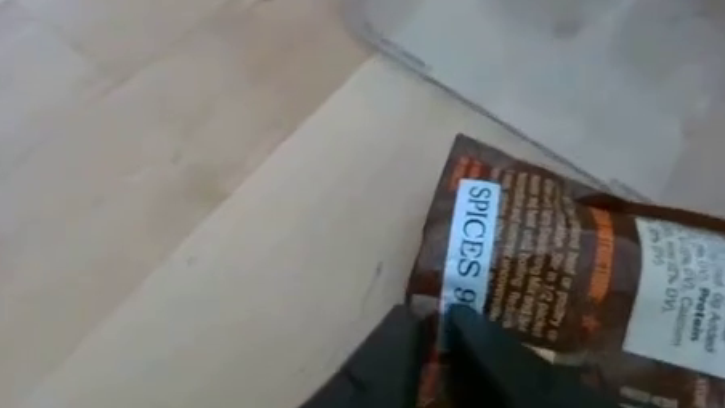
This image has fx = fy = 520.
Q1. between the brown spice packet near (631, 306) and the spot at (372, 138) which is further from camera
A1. spot at (372, 138)

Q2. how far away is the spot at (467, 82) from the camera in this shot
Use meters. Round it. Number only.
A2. 0.14

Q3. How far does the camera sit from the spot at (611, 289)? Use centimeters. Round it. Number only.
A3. 10

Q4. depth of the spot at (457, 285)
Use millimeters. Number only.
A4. 99

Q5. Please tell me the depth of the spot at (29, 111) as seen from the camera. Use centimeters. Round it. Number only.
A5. 12

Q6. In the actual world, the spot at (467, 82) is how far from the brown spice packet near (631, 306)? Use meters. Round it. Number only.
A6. 0.07

